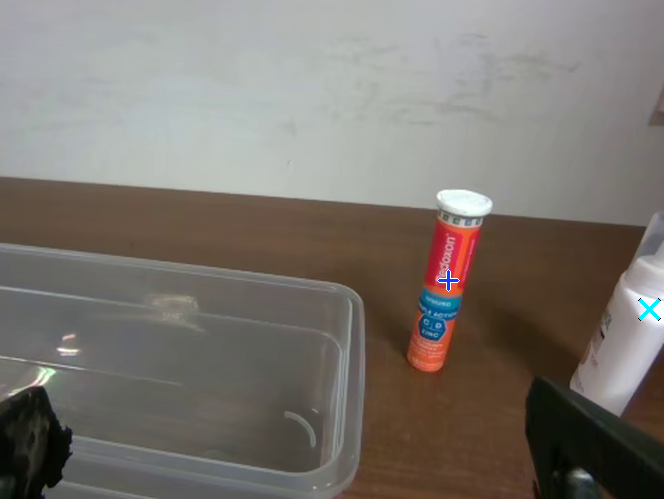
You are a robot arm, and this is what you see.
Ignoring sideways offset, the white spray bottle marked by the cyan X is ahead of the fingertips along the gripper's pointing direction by 15.0 centimeters.
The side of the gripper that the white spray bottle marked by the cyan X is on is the right.
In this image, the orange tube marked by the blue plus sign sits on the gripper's right.
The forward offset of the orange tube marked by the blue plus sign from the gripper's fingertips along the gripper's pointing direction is 20.0 centimeters.
